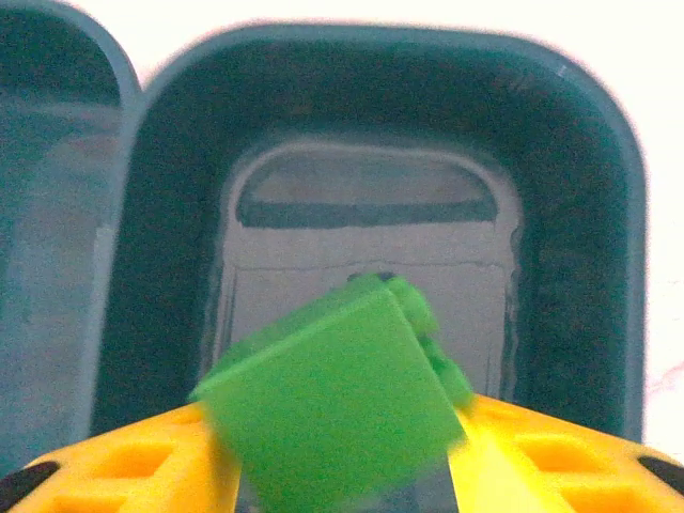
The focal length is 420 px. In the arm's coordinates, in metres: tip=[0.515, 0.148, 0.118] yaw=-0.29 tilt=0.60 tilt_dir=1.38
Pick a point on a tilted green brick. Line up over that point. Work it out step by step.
Tilted green brick: pixel (337, 417)
Spot straight below the gripper: (343, 416)
Gap right in the picture: about 0.000 m
Gap up in the picture: about 0.005 m
Picture right, in the arm's axes = (cos(yaw), sin(yaw)) = (cos(-0.29), sin(-0.29)) = (0.958, -0.286)
Picture up, in the arm's axes = (-sin(yaw), cos(yaw)) = (0.286, 0.958)
Move = gap right * picture right + gap up * picture up = 0.000 * (0.958, -0.286) + 0.005 * (0.286, 0.958) = (0.001, 0.005) m
New position = tip + move = (0.515, 0.148) + (0.001, 0.005) = (0.516, 0.153) m
Distance to move = sqrt(0.001^2 + 0.005^2) = 0.005 m
Lined up before the move (within 0.02 m)? 0.005 < 0.02, so yes
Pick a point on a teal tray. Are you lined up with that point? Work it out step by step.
Teal tray: pixel (583, 214)
Spot straight below the gripper: (343, 416)
Gap right in the picture: about 0.084 m
Gap up in the picture: about 0.057 m
Picture right, in the arm's axes = (cos(yaw), sin(yaw)) = (cos(-0.29), sin(-0.29)) = (0.958, -0.286)
Picture up, in the arm's axes = (-sin(yaw), cos(yaw)) = (0.286, 0.958)
Move = gap right * picture right + gap up * picture up = 0.084 * (0.958, -0.286) + 0.057 * (0.286, 0.958) = (0.097, 0.031) m
New position = tip + move = (0.515, 0.148) + (0.097, 0.031) = (0.612, 0.179) m
Distance to move = sqrt(0.097^2 + 0.031^2) = 0.102 m
Lined up (within 0.02 m)? 0.102 >= 0.02, so no
